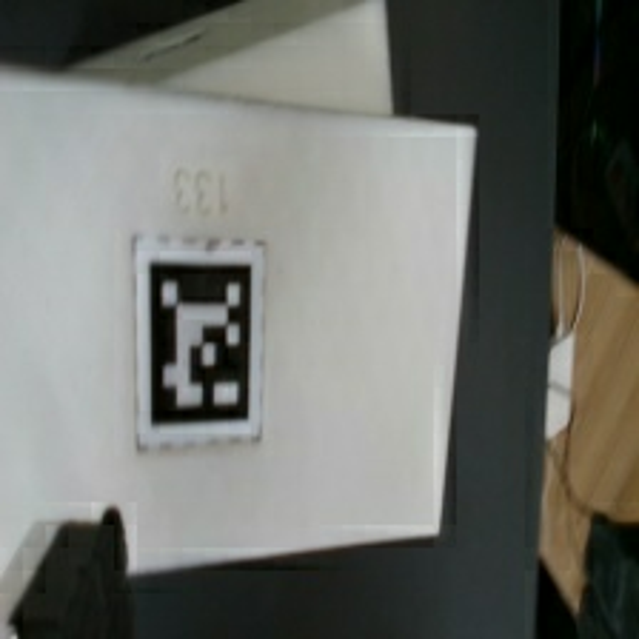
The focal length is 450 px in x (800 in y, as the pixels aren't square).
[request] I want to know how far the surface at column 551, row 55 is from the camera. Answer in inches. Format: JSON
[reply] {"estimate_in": 11.5}
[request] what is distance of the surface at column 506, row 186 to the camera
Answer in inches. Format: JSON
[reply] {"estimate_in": 11.9}
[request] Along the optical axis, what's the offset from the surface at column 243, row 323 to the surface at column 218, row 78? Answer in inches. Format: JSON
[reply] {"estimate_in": 0.8}
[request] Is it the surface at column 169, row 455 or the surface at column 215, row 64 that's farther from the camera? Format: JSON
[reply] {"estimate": "surface at column 215, row 64"}
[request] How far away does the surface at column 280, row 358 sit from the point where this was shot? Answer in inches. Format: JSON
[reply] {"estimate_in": 3.8}
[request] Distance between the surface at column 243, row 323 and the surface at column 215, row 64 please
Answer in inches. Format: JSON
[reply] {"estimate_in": 1.7}
